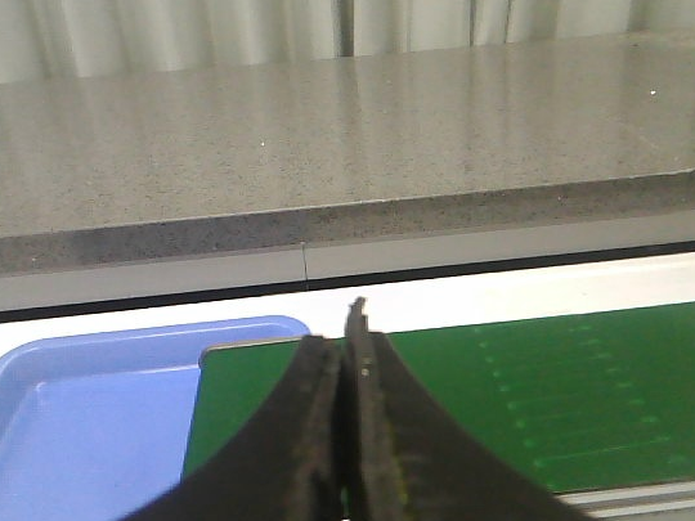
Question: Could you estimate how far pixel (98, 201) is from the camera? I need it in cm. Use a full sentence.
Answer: From the lens, pixel (98, 201) is about 64.0 centimeters away.

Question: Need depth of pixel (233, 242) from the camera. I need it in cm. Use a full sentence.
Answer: The estimated depth of pixel (233, 242) from the camera is 60.9 centimeters.

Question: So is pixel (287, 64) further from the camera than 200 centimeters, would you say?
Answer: No

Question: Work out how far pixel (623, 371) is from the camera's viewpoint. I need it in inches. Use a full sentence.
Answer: The camera sees pixel (623, 371) at a depth of 16.1 inches.

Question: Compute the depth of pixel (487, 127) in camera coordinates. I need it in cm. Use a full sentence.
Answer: The distance between the lens and pixel (487, 127) is 76.0 centimeters.

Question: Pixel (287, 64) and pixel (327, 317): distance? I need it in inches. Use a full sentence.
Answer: In the real scene, pixel (287, 64) and pixel (327, 317) are separated by 28.5 inches, point to point.

